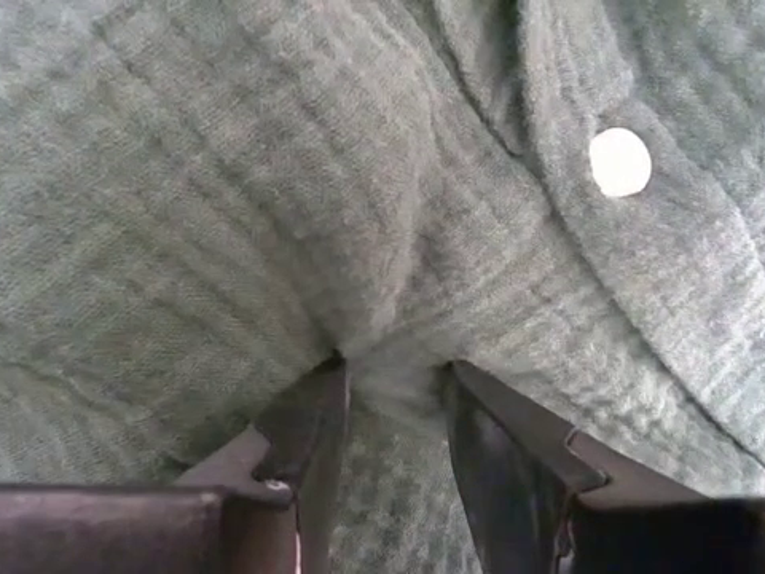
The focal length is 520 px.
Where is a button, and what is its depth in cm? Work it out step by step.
Position in the image: (619, 152)
Edges: (620, 128), (620, 196)
Size in the image = 196 - 128 = 68 px
True size ≈ 1.4 cm
Distance from the camera = focal length × true size / size in the image = 520 × 1.4 / 68 = 10.7 cm
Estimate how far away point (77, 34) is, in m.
0.077
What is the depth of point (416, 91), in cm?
9.3
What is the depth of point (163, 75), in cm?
8.0
